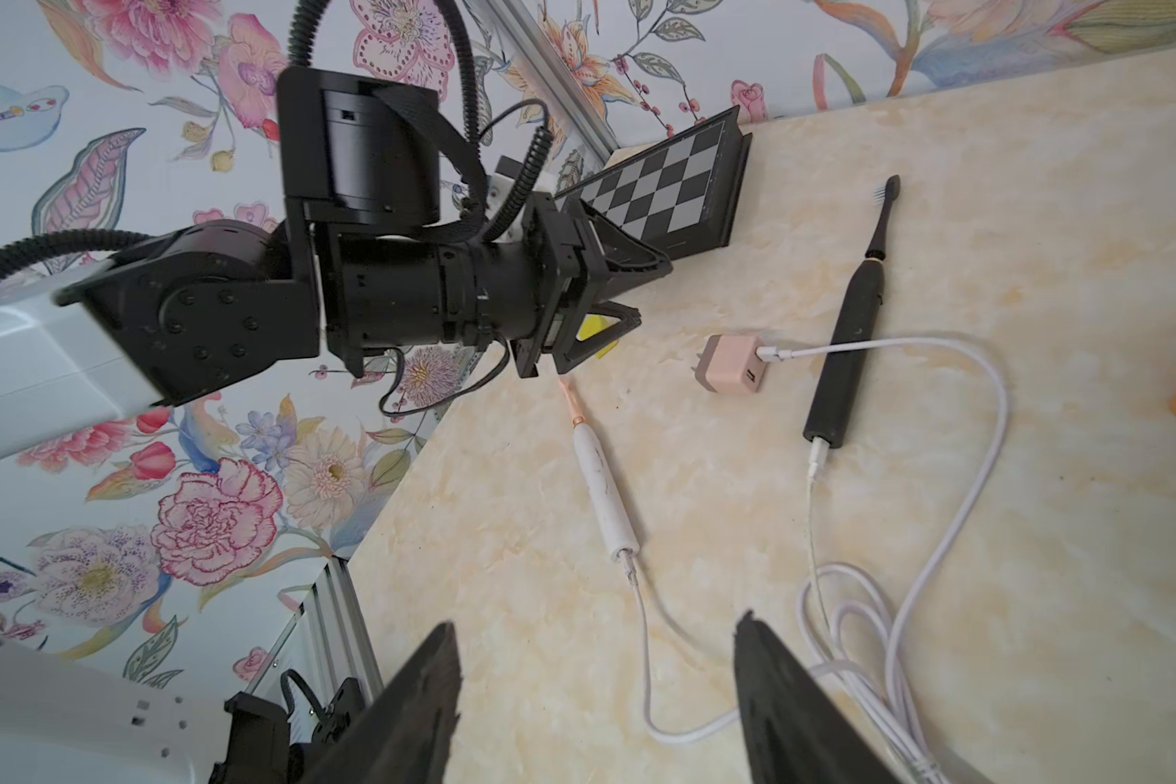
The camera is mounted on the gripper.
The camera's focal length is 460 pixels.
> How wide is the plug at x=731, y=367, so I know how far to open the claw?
2 inches
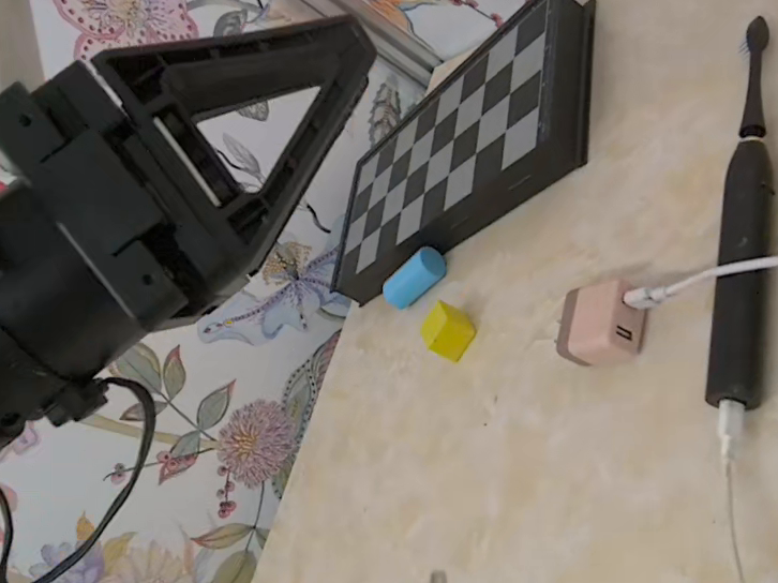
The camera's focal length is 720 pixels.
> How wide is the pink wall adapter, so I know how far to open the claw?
2 inches
